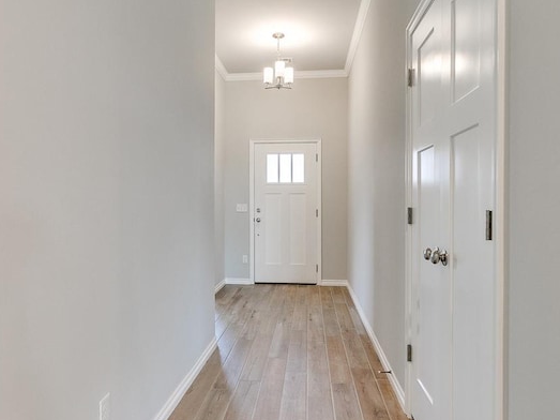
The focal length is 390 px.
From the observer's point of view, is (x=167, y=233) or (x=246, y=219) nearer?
(x=167, y=233)

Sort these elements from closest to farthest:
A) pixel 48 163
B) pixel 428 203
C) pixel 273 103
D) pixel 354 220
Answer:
pixel 48 163 < pixel 428 203 < pixel 354 220 < pixel 273 103

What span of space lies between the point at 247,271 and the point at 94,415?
4.19 meters

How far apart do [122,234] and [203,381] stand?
132cm

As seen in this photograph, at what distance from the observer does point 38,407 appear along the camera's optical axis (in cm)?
101

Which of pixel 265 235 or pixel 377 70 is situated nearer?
pixel 377 70

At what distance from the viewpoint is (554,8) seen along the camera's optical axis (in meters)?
0.85

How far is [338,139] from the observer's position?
5391mm

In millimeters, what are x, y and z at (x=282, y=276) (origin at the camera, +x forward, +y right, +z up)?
(5443, 26, -943)

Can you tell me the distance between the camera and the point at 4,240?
905mm

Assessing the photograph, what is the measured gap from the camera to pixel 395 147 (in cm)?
238

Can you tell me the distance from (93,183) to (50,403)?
26.9 inches

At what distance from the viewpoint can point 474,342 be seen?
4.14ft

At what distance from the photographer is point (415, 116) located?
76.4 inches

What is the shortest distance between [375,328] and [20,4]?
113 inches

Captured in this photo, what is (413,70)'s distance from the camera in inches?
77.9

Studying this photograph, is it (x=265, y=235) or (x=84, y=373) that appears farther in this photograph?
(x=265, y=235)

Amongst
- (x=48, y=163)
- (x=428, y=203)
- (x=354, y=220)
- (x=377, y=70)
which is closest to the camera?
(x=48, y=163)

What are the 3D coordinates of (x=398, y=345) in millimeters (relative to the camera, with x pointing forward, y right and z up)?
(2232, 675, -773)

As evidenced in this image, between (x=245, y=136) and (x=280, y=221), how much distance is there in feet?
4.20

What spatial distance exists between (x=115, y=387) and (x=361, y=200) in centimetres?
302

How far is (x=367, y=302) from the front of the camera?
3.47 meters

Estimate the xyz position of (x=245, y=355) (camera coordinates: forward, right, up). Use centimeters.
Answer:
(282, -25, -107)
